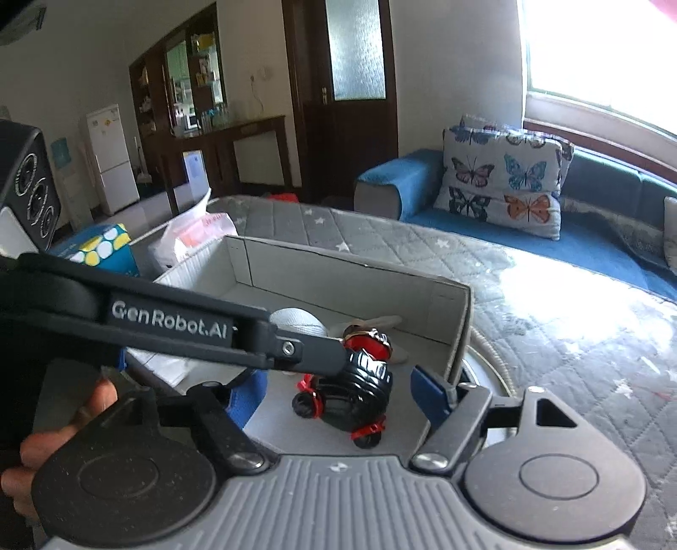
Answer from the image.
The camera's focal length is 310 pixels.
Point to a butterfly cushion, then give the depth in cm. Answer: column 503, row 181, 121.2 cm
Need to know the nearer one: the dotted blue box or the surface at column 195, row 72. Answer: the dotted blue box
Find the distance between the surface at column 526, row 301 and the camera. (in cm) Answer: about 32.2 cm
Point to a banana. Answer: I don't see the banana anywhere in the frame.
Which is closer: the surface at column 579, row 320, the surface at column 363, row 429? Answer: the surface at column 363, row 429
